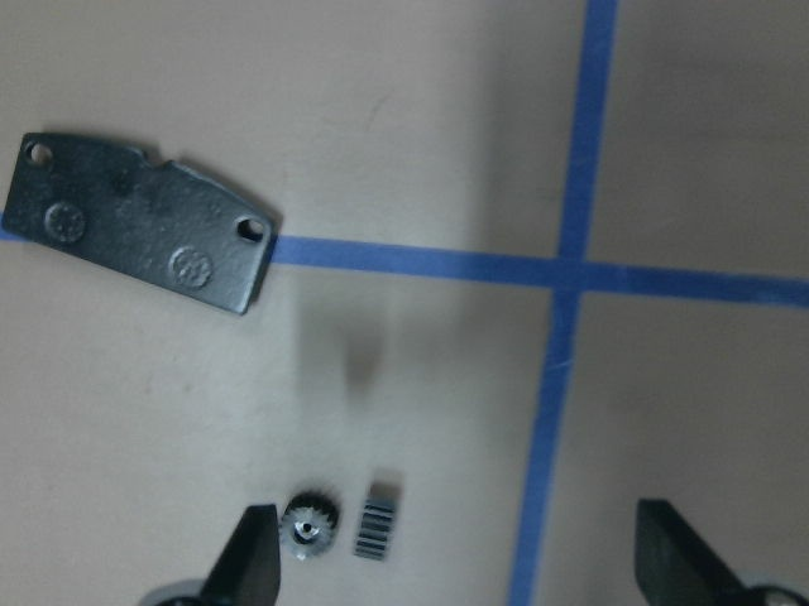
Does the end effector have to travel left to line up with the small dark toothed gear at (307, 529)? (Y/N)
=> Y
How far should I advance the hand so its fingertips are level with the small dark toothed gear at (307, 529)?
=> The gripper's remaining advance to be level with the small dark toothed gear at (307, 529) is 5.5cm.
